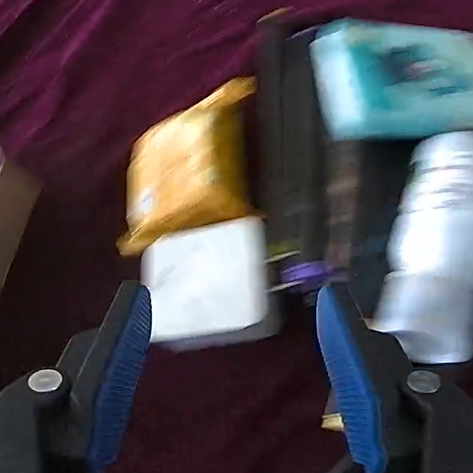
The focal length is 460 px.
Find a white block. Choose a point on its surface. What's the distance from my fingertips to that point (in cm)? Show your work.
Where the fingertips would meet: pixel (233, 306), depth ≈ 12.9 cm
White block: pixel (212, 292), depth ≈ 18.3 cm
Forward = object depth − fingertip depth = 18.3 − 12.9 = 5.4 cm
Right of the fingertips ≈ -0.8 cm
Down from the fingertips ≈ 0.9 cm
Straight-line distance = √(forward² + right² + down²) = √(5.4² + (-0.8)² + 0.9²) = 5.5 cm
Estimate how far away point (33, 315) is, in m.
0.249
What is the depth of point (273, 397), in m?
0.172
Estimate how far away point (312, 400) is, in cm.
16.5
